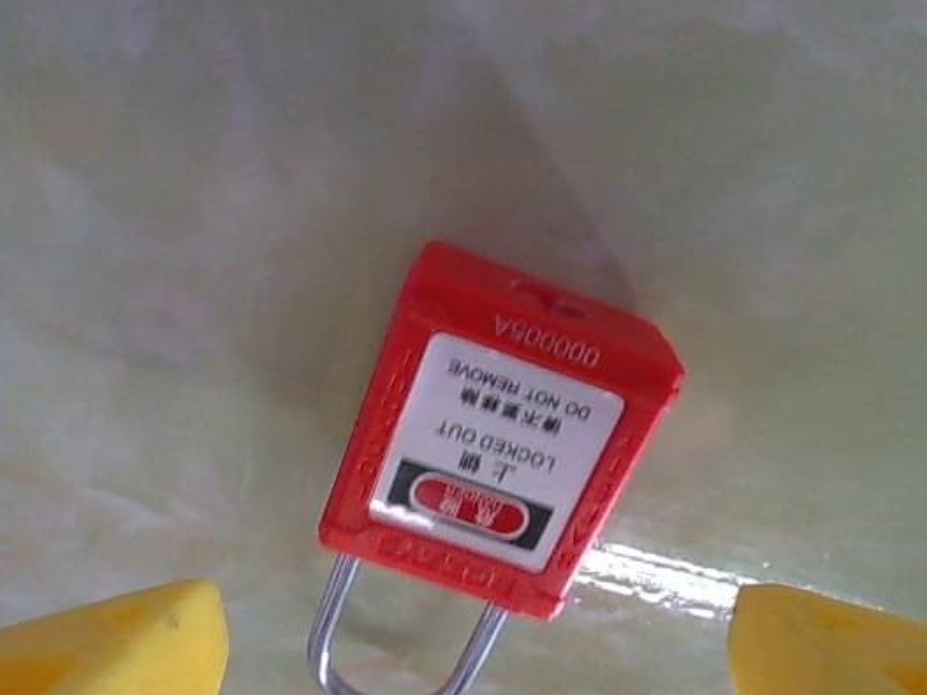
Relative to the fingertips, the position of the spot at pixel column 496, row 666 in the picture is lower.
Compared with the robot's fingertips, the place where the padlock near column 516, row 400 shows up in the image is higher.
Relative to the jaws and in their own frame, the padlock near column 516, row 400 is 1 centimeter right, 2 centimeters up and 1 centimeter forward.
